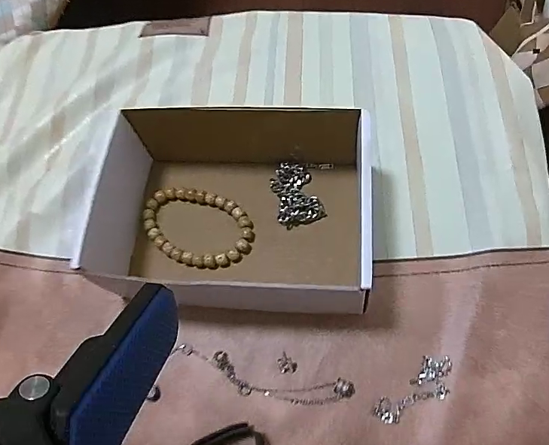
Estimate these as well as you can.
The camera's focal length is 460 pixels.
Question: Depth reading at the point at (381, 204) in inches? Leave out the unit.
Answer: 13.3

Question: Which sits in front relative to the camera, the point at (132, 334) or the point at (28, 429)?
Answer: point at (28, 429)

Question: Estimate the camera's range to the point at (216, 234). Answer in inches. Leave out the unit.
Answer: 13.5

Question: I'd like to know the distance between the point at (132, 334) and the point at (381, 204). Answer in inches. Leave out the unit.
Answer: 10.6

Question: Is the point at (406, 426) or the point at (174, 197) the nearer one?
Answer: point at (406, 426)

